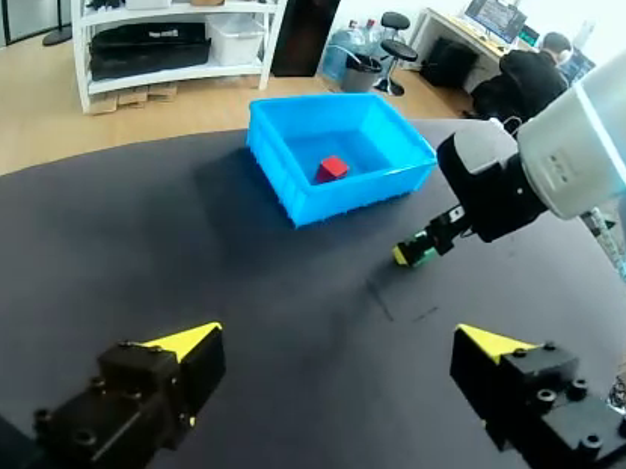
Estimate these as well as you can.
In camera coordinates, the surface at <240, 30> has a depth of 154.4 cm.
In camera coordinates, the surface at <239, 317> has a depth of 29.6 cm.
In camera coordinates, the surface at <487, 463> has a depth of 24.2 cm.
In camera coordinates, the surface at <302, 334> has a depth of 30.2 cm.
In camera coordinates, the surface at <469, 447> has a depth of 25.5 cm.
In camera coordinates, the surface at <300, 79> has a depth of 201.4 cm.
